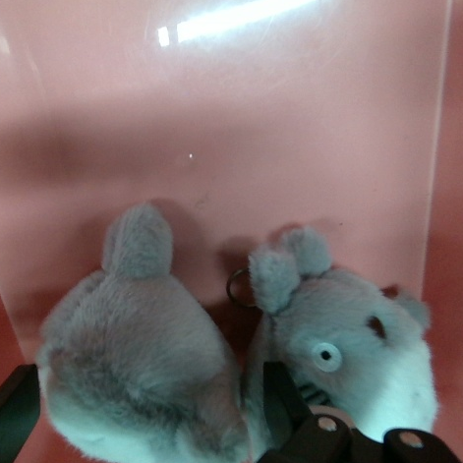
Which direction along each gripper axis, and how far, to get the fingertips on the grey plush toy at (141, 359)? Roughly is fine.
0 inches to the left, 1 inch up and 1 inch back

